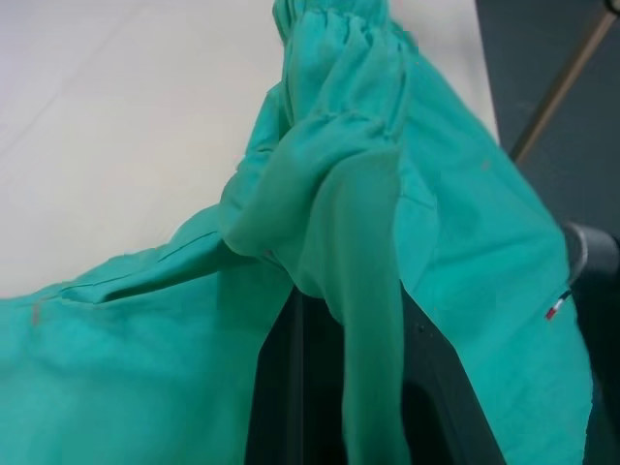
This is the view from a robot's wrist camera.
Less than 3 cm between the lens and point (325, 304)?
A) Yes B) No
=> B) No
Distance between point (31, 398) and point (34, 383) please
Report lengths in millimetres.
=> 6 mm.
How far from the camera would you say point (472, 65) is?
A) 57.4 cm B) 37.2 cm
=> B) 37.2 cm
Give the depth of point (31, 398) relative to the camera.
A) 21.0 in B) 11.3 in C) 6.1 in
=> C) 6.1 in
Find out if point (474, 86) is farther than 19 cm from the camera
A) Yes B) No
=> A) Yes
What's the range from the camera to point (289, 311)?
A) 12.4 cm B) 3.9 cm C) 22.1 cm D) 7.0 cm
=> D) 7.0 cm
